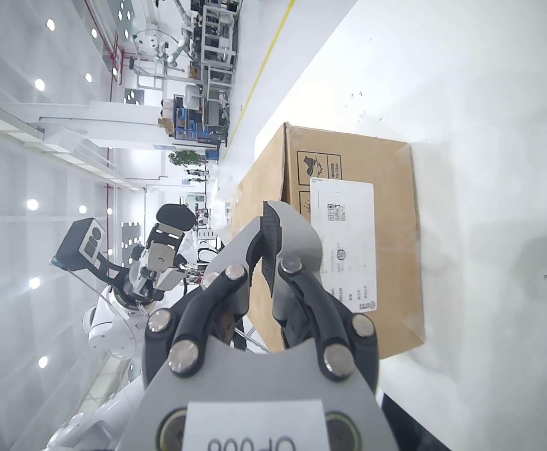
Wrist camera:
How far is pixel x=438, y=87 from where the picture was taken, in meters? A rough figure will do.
0.20 meters

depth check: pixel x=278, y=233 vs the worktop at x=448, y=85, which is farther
the worktop at x=448, y=85

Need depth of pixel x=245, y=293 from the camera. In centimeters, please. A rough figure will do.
8 centimeters

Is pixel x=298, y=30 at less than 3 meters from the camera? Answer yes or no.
yes

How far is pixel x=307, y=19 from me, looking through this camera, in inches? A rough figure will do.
61 inches

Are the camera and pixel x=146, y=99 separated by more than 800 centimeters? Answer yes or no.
no

